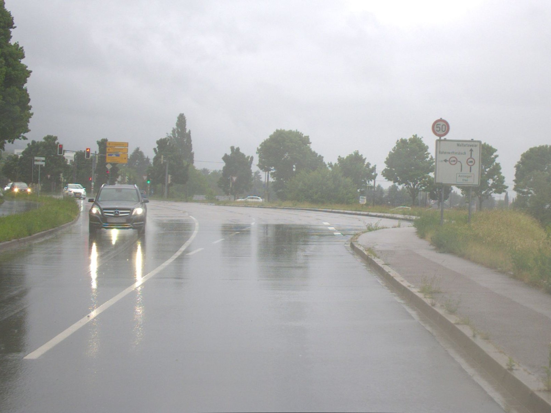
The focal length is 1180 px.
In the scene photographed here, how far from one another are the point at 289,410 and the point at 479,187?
31.3 metres

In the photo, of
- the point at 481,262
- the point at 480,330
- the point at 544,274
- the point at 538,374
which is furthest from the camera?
the point at 481,262

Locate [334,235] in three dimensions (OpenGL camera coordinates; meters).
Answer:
(1.97, -0.98, -39.44)

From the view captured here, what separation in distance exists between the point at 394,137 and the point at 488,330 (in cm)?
2740

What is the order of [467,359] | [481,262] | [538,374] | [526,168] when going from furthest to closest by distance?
[526,168] > [481,262] > [467,359] > [538,374]

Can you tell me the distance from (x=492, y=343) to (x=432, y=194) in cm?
2832

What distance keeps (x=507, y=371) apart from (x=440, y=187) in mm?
29963

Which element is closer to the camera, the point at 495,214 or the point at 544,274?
the point at 544,274

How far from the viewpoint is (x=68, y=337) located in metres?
12.4

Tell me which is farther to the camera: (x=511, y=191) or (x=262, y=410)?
(x=511, y=191)

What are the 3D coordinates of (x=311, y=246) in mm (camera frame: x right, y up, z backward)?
(1185, -1339, -39374)

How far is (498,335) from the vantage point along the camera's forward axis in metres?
11.9

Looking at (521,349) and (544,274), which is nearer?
(521,349)

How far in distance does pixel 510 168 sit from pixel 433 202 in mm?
2777

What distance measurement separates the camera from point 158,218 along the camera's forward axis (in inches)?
1553

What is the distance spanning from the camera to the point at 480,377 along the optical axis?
994 cm

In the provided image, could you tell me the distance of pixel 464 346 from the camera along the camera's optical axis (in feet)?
39.0

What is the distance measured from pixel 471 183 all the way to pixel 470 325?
27.1 m

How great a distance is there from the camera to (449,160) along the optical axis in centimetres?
3903

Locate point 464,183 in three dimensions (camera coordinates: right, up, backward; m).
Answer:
(6.24, 0.75, -38.90)

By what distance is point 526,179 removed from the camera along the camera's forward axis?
3856 centimetres

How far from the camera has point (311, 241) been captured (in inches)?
1549

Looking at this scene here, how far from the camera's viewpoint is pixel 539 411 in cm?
807
